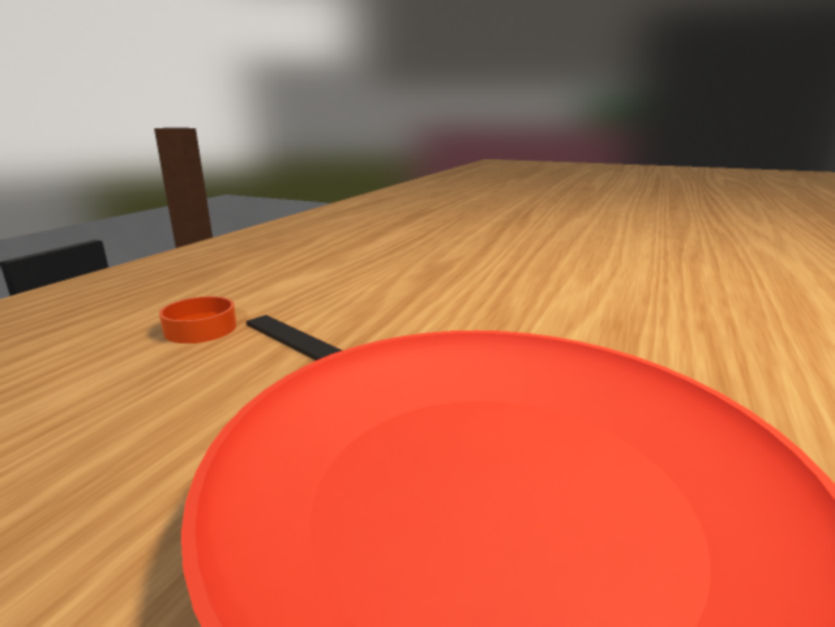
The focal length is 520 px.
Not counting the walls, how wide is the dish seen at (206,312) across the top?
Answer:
0.047 metres
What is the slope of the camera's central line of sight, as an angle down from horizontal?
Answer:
22°
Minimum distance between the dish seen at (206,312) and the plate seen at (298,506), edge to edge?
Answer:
0.126 metres
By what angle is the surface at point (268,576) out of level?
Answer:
28°
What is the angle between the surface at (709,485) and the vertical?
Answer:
65°
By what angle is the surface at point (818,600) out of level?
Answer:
34°
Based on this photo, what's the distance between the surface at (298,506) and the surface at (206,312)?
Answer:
0.241 metres
